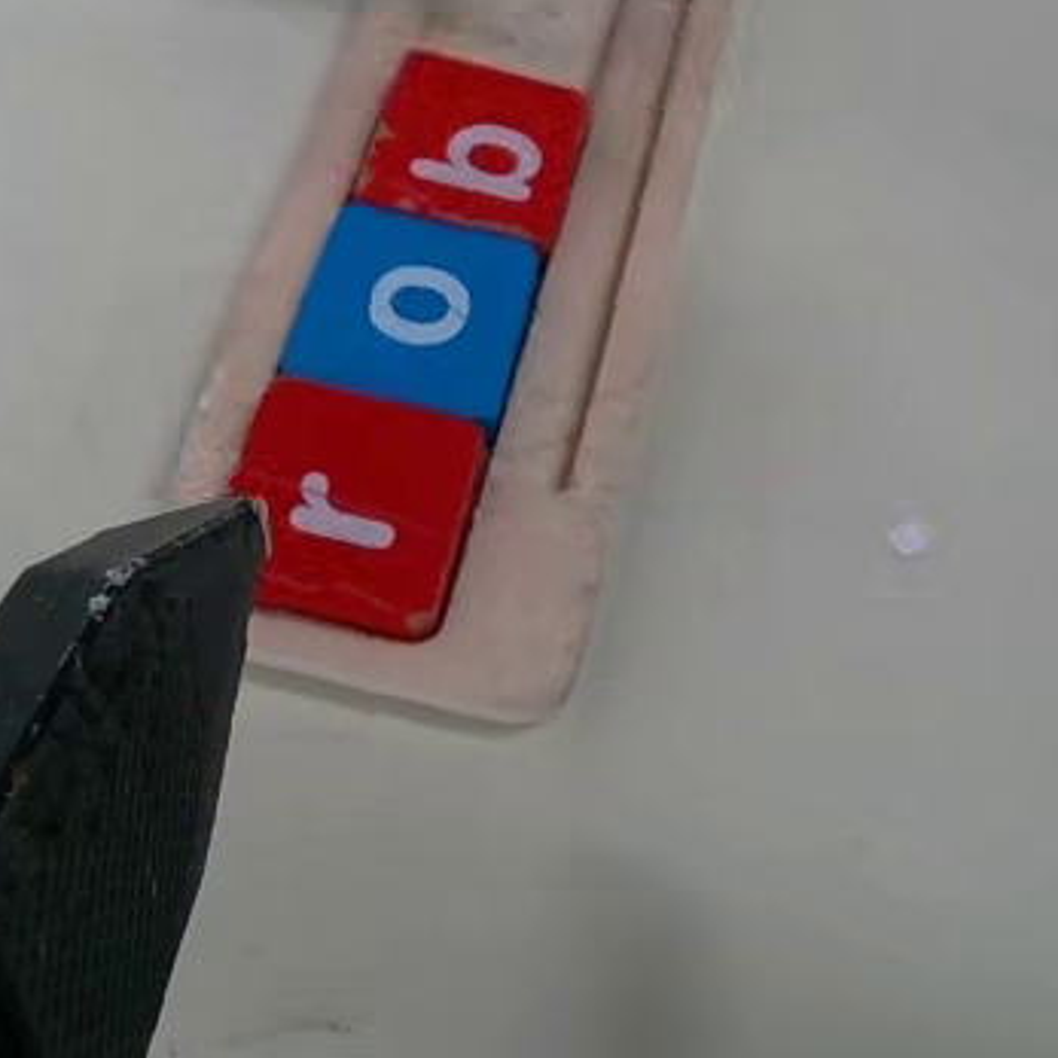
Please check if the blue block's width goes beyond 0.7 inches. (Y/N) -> Y
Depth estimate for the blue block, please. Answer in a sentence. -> The blue block lies at roughly 7.0 inches from the camera.
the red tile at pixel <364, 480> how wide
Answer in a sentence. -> Width-wise, the red tile at pixel <364, 480> comes in at 1.3 inches.
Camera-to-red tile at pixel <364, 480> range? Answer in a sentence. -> The z-distance from the camera to the red tile at pixel <364, 480> is 6.5 inches.
